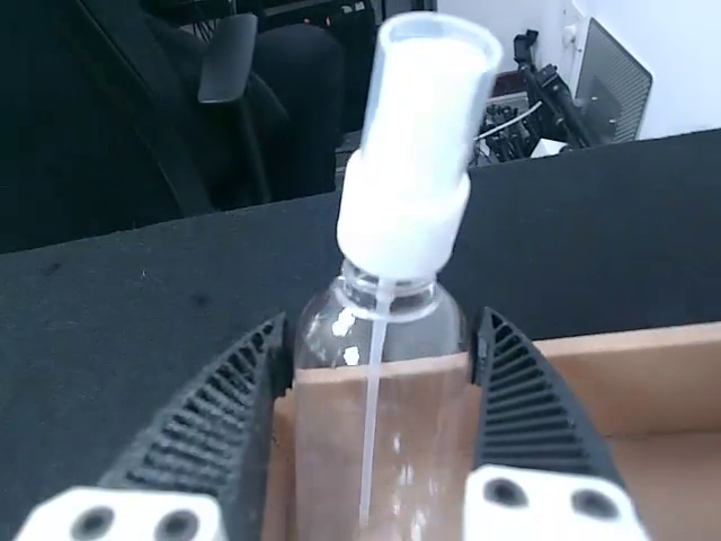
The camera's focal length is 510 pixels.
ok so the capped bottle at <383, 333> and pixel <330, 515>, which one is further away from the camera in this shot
Pixel <330, 515>

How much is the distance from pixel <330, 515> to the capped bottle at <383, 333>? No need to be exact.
2 inches

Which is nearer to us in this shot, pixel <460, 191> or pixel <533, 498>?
Pixel <533, 498>

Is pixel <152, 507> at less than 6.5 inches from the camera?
Yes

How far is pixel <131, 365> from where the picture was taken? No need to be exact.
9 inches

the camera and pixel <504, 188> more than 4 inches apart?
Yes

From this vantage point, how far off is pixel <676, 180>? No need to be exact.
9 inches

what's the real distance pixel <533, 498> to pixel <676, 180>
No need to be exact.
9 inches

